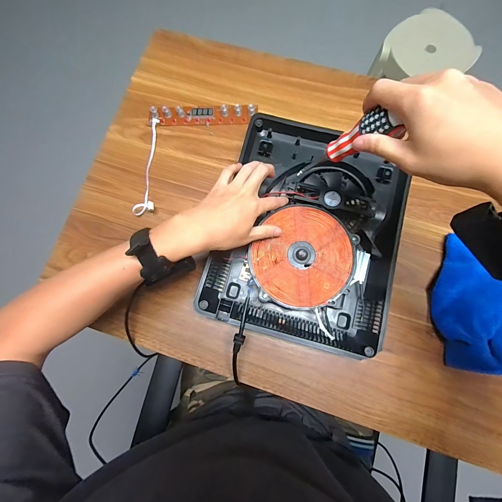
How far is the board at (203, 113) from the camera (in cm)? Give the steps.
Edge pixels: (149, 116), (255, 113)
True span ≈ 19.7 cm
Span in pixels = sqrt((255 - 149)^2 + (116 - 113)^2) = 106 px
Focal length ≈ 290 px
Distance = focal length * true span / span in pixels = 290 * 19.7 / 106 = 53.9 cm
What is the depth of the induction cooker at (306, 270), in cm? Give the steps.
Edge pixels: (337, 130), (279, 337)
True span ≈ 34.7 cm
Span in pixels = sqrt((337 - 279)^2 + (337 - 130)^2) = 215 px
Distance = focal length * true span / span in pixels = 290 * 34.7 / 215 = 46.8 cm
